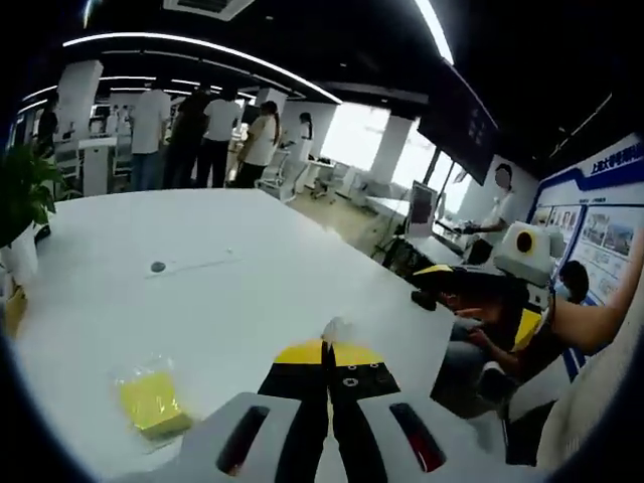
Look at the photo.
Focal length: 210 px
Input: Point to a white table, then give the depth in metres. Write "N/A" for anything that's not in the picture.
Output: [252, 291], 0.5 metres
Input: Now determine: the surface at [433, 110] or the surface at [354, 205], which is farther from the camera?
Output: the surface at [354, 205]
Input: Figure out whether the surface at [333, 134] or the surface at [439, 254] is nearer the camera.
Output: the surface at [439, 254]
